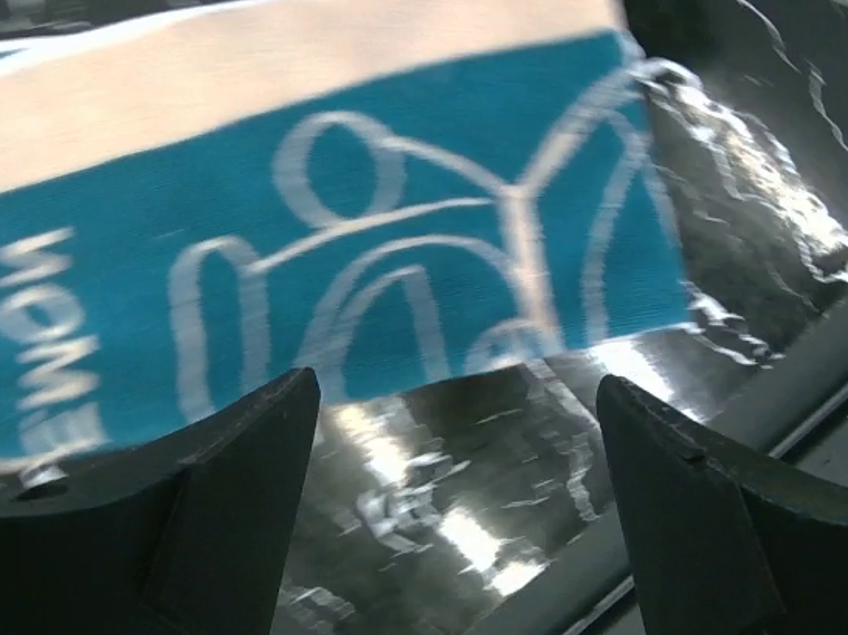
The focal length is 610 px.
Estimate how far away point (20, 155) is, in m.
0.254
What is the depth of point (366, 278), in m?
0.251
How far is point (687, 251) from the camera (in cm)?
27.6
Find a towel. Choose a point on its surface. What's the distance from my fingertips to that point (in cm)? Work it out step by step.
Where the fingertips would meet: pixel (458, 394), depth ≈ 14.9 cm
Towel: pixel (375, 177), depth ≈ 24.5 cm
Forward = object depth − fingertip depth = 24.5 − 14.9 = 9.6 cm
Right of the fingertips ≈ -3.4 cm
Down from the fingertips ≈ -7.5 cm
Distance = √(forward² + right² + down²) = √(9.6² + (-3.4)² + (-7.5)²) = 12.6 cm
